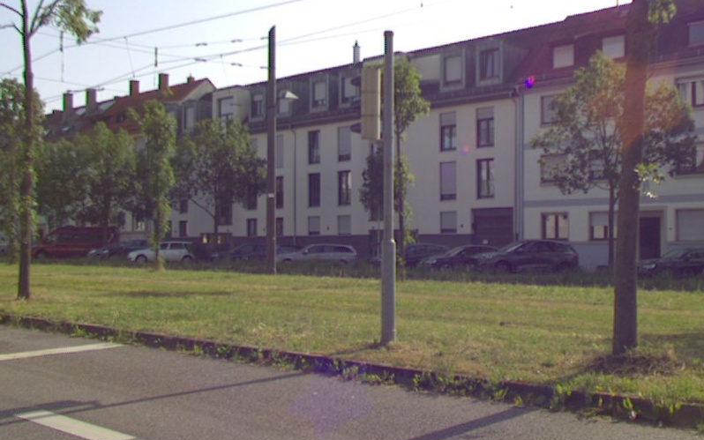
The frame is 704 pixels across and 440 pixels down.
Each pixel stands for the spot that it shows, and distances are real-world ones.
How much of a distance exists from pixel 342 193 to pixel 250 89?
1890 cm

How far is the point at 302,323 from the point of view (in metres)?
12.9

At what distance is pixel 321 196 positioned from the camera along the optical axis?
5825cm

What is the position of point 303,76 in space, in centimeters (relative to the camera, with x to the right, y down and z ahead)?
(-370, -1079, 6809)

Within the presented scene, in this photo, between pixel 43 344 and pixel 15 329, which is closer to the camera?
pixel 43 344

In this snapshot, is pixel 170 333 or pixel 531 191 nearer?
pixel 170 333

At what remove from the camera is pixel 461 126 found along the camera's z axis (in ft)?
164

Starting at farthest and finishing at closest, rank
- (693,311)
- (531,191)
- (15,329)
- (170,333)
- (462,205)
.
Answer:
(462,205) → (531,191) → (693,311) → (15,329) → (170,333)

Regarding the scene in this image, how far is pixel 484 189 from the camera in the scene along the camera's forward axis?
48945 mm

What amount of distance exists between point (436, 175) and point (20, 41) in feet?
117

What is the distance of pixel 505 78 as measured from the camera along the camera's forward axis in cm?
4854

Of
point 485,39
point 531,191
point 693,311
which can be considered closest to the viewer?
point 693,311

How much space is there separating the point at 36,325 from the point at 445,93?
39.7m

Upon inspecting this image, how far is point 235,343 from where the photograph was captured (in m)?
10.3

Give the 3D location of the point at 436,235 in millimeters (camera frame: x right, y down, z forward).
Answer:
(4954, 893, 51059)

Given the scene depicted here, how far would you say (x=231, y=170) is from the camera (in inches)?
1952

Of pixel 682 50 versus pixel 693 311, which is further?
pixel 682 50

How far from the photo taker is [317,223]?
193ft

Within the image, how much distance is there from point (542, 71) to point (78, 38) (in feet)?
106

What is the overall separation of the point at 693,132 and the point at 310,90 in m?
31.4

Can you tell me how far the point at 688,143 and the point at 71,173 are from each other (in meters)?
38.3

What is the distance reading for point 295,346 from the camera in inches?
393

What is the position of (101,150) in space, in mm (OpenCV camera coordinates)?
(-16439, -4454, 58633)
